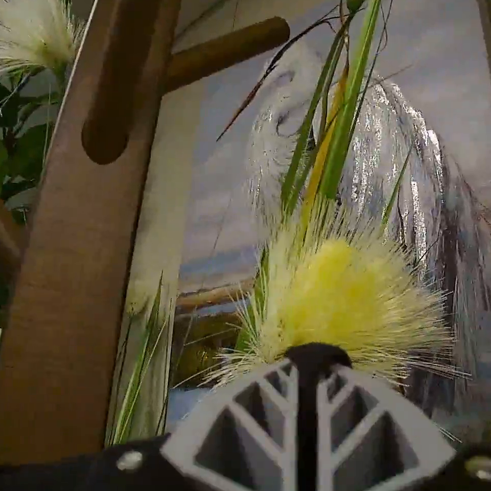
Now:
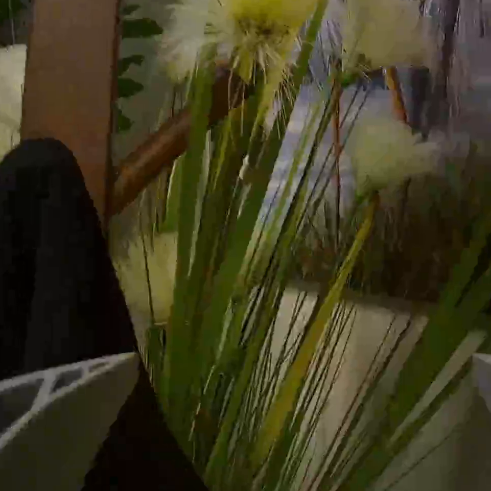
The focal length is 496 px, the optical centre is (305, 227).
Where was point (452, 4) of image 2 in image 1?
[449, 273]
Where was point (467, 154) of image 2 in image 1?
[480, 438]
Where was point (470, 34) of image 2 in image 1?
[472, 308]
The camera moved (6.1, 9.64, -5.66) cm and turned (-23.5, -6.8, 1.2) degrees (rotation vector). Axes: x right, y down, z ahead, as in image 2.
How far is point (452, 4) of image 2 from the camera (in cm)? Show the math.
In image 1: (449, 273)
Lens distortion: too large to triangulate
Depth ~ 62.2 cm
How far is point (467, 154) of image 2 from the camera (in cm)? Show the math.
In image 1: (480, 438)
Lens distortion: too large to triangulate
Depth ~ 60.8 cm
